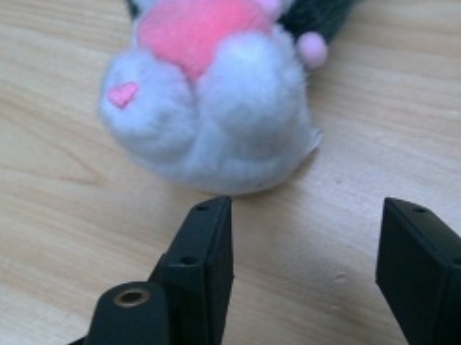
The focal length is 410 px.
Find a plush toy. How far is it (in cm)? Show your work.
Location: (204, 105)
Opposite edges: (126, 52), (305, 97)
Span in the image = sqrt((305 - 126)^2 + (97 - 52)^2) = 185 px
True span ≈ 4.3 cm
Depth = focal length * true span / span in the image = 410 * 4.3 / 185 = 9.5 cm
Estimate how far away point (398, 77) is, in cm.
14.8
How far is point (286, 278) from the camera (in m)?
0.125
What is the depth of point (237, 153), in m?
0.101
